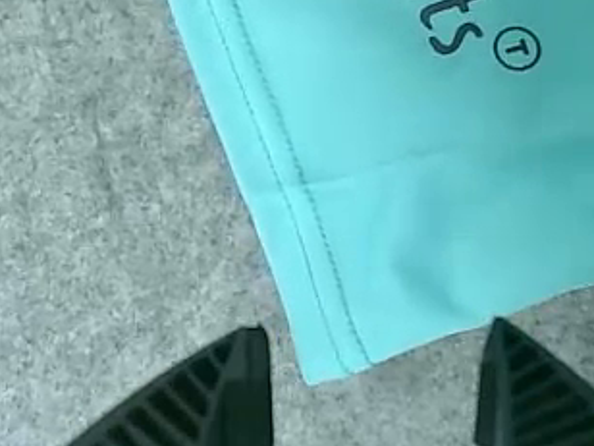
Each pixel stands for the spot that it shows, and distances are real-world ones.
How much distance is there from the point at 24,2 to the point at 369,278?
11.5 centimetres

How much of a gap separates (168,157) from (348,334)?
0.066 meters

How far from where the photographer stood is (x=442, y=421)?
225 millimetres

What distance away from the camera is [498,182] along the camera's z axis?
21.6cm

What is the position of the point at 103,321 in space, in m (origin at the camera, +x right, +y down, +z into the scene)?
(-0.053, 0.027, 0.241)

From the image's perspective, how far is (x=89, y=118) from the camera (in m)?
0.233

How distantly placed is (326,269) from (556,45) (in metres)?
0.079

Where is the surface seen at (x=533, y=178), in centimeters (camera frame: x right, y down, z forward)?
(5.8, -1.1, 21.5)

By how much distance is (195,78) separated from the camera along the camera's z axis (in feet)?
0.743

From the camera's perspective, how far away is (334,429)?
0.754 ft

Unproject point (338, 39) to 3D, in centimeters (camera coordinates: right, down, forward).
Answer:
(1.0, -4.6, 21.8)

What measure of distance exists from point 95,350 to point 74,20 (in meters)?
0.089

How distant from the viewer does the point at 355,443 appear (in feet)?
0.752

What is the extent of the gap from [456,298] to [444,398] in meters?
0.027

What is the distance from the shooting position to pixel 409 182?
218 millimetres

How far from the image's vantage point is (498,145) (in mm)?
216

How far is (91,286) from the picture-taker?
0.240m

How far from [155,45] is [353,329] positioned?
8.9cm
